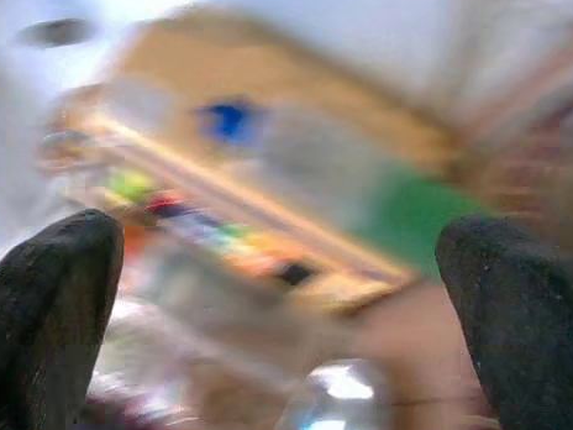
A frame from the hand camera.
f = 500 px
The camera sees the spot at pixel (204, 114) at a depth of 0.36 m.
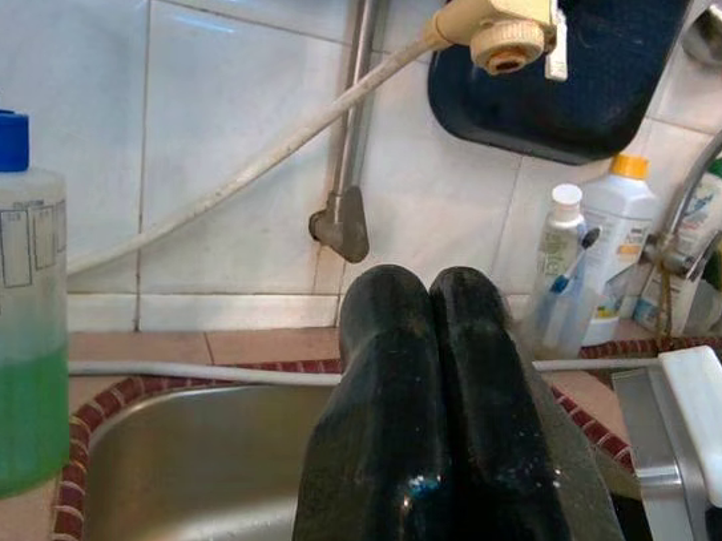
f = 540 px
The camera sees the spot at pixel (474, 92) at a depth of 0.50 m.
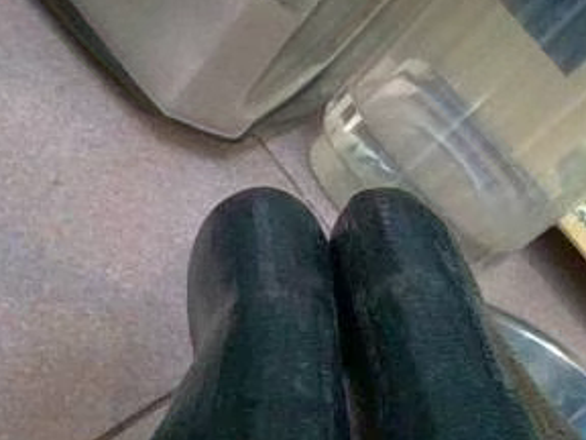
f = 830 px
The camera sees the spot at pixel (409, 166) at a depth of 0.26 m.
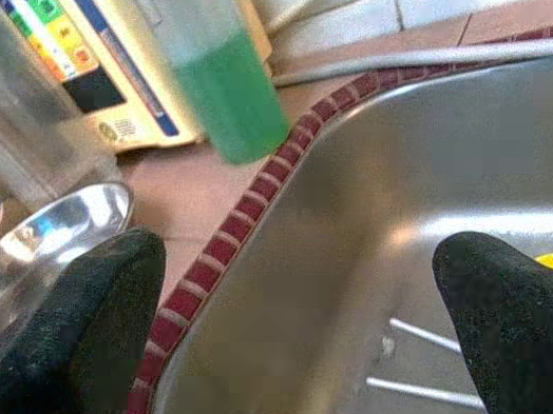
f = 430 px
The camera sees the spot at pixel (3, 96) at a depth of 0.33 m.
